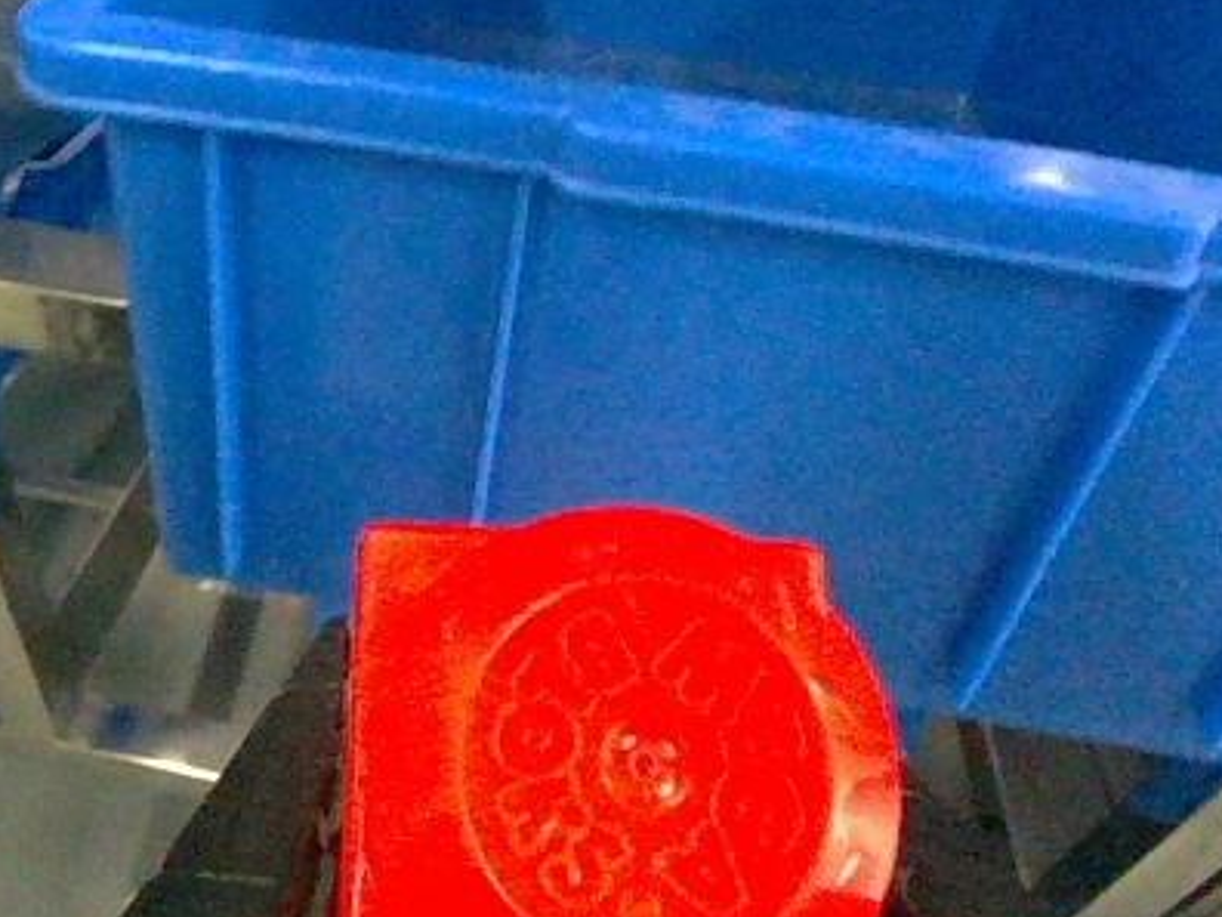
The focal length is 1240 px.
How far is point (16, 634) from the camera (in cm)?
70.6
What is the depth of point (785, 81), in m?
0.691
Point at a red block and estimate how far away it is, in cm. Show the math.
Pixel: (615, 785)
Endpoints: (345, 773), (903, 800)
Size in pixels = √((903 - 345)² + (800 - 773)²) = 559 px
Actual size ≈ 3.1 cm
Distance from the camera = focal length · actual size / size in pixels = 1240 · 3.1 / 559 = 6.9 cm
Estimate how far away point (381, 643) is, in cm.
7.5
